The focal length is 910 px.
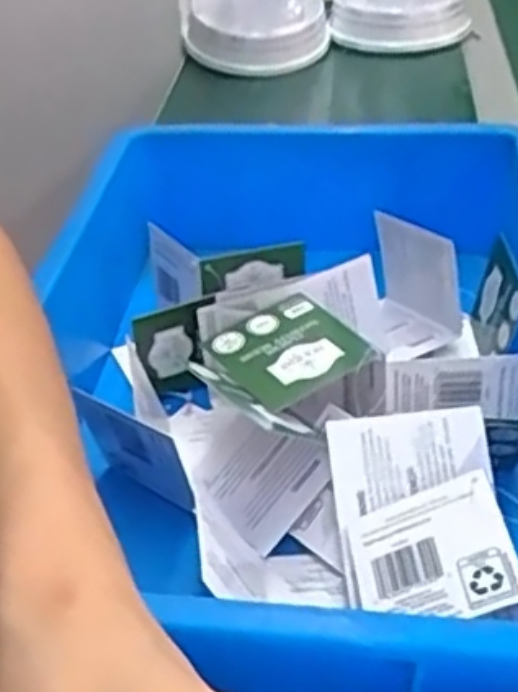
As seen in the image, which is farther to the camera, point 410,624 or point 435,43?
point 435,43

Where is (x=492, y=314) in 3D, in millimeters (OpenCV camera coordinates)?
(138, -18, 554)

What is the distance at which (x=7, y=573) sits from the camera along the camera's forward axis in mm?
250

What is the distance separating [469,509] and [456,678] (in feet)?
0.312

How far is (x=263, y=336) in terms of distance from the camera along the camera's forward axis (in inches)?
18.40

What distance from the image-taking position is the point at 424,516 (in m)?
0.385

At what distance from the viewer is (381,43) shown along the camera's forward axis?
101.2 centimetres

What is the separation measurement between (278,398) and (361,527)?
7.1 cm

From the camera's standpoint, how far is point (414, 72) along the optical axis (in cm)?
97.1

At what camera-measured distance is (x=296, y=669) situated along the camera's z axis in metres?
0.301

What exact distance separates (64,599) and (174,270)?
1.097ft

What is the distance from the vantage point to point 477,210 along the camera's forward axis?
0.606m

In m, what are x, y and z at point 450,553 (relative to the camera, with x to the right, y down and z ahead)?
(0.076, 0.083, 0.364)

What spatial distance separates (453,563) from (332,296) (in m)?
0.194

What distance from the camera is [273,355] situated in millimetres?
445

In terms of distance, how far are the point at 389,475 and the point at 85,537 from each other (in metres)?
0.180

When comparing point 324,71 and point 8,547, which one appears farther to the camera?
point 324,71

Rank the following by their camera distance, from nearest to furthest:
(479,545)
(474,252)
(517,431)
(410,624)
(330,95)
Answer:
(410,624), (479,545), (517,431), (474,252), (330,95)

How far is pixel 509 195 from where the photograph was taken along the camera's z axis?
57.7cm

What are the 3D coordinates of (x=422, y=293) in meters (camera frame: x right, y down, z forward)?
(0.100, -0.031, 0.572)

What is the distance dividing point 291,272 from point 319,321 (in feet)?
0.233

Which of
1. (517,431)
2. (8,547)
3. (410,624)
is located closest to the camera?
(8,547)

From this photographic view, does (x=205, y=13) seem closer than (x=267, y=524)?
No
